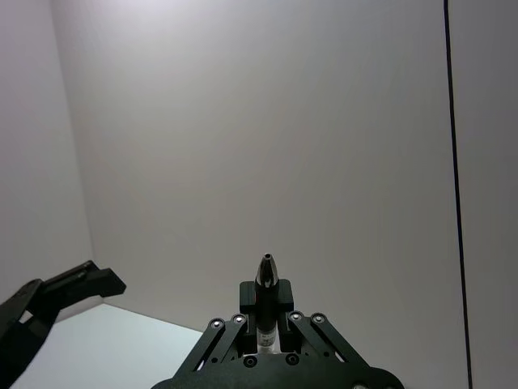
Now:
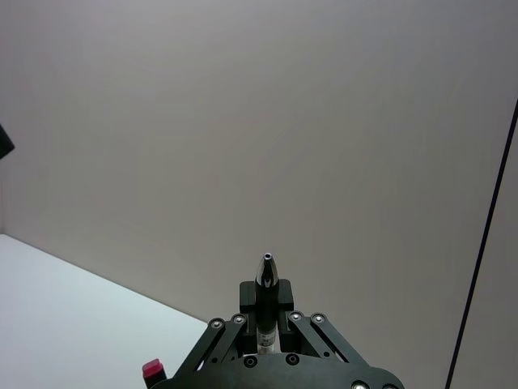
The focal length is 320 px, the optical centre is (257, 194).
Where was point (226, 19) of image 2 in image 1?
[227, 115]
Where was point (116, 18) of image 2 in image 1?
[151, 129]
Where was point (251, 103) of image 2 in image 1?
[259, 170]
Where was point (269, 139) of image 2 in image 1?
[279, 195]
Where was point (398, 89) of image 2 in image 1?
[362, 140]
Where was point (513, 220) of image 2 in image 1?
[477, 225]
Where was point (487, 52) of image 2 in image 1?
[418, 102]
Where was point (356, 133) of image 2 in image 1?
[341, 179]
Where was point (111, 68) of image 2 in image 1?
[155, 165]
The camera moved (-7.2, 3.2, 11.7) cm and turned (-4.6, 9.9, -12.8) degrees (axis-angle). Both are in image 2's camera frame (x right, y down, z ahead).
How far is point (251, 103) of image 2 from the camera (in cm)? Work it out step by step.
In image 1: (259, 170)
Lens distortion: small
With the camera's turn undone = (259, 170) rotated by (4.6, -9.9, 12.8) degrees = (212, 138)
Disparity in x = 212 - 251 = -39 px
Pixels from centre = 212 - 257 = -45 px
Depth = (focal length × move right - pixels from centre × move ahead) / disparity = (320 × (-7.2) - (-45) × 11.7) / (-39) = (-2304 - (-526.5)) / (-39) = -1777.5 / (-39) = 45.6 cm
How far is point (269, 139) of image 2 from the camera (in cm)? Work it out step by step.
In image 1: (279, 195)
Lens distortion: small
With the camera's turn undone = (279, 195) rotated by (4.6, -9.9, 12.8) degrees = (226, 168)
Disparity in x = 226 - 269 = -43 px
Pixels from centre = 226 - 257 = -31 px
Depth = (focal length × move right - pixels from centre × move ahead) / disparity = (320 × (-7.2) - (-31) × 11.7) / (-43) = (-2304 - (-362.7)) / (-43) = -1941.3 / (-43) = 45.1 cm
